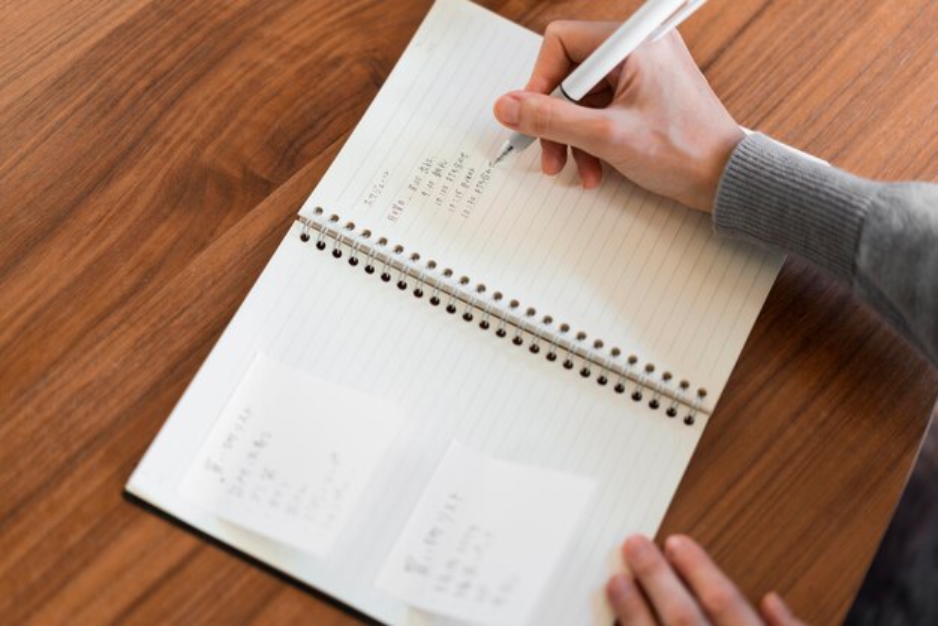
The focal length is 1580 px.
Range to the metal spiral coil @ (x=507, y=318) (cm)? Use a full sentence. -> Looking through the camera, the metal spiral coil @ (x=507, y=318) is about 71.6 cm away.
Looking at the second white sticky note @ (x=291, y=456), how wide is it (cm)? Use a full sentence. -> The true width of the second white sticky note @ (x=291, y=456) is 8.6 cm.
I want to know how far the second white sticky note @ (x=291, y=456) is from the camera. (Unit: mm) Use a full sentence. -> The estimated depth of the second white sticky note @ (x=291, y=456) from the camera is 693 mm.
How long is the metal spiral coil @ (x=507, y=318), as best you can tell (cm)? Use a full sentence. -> The span of the metal spiral coil @ (x=507, y=318) along its longest direction is 20.6 cm.
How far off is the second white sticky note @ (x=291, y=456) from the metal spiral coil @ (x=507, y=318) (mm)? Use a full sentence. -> The distance of the metal spiral coil @ (x=507, y=318) from the second white sticky note @ (x=291, y=456) is about 115 mm.
